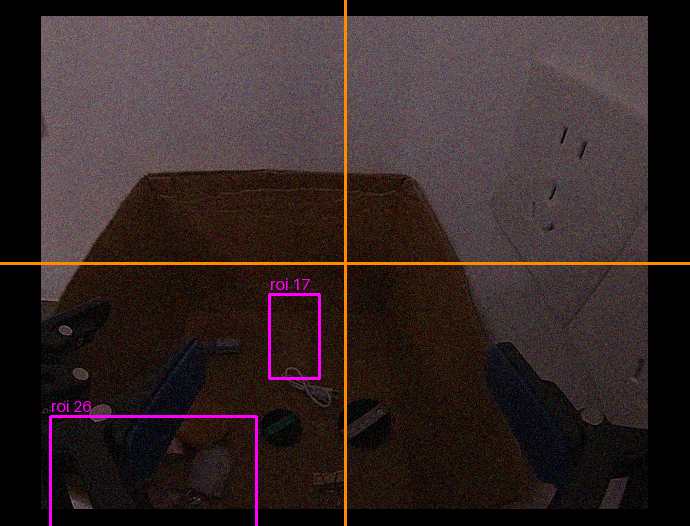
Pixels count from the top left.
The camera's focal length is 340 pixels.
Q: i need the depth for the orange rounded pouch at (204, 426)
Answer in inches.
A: From the viewpoint of this photo, the orange rounded pouch at (204, 426) is 12.2 in away.
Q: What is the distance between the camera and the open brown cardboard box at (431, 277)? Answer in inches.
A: The distance between the camera and the open brown cardboard box at (431, 277) comes out to 10.3 in.
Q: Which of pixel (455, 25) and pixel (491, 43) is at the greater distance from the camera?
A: Ranking pixel (455, 25) and pixel (491, 43) by depth, the farther comes out as pixel (455, 25).
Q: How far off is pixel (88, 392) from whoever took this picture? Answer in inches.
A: The z-distance from the camera to pixel (88, 392) is 3.9 in.
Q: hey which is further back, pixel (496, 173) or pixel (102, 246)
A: Comparing pixel (496, 173) with pixel (102, 246), the object at greater depth is pixel (102, 246).
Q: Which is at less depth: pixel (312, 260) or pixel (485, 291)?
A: Between pixel (312, 260) and pixel (485, 291), the lens is nearest to pixel (485, 291).
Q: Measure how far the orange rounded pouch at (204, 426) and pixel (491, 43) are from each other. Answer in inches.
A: A straight line from the orange rounded pouch at (204, 426) to pixel (491, 43) would be 16.3 in long.
